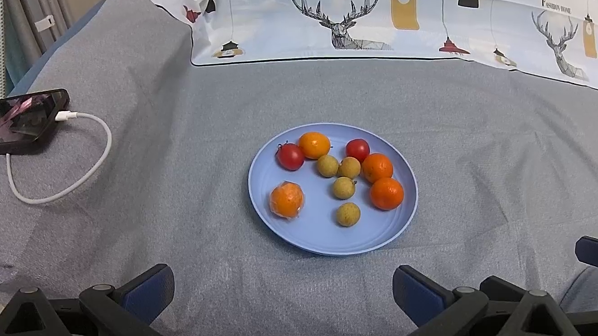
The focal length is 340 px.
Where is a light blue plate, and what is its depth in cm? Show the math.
Location: (287, 228)
Edges: (248, 172), (417, 206)
Apparent span = sqrt((417 - 248)^2 + (206 - 172)^2) = 172 px
Real span: about 19.2 cm
Depth = focal length * real span / apparent span = 340 * 19.2 / 172 = 38.0 cm
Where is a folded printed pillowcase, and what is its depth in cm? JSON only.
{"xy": [386, 11], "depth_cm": 62.9}
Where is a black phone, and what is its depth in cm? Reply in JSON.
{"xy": [7, 123], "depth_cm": 23.1}
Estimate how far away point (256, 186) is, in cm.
37.8
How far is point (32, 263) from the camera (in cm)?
18.5
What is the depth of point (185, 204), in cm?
37.8
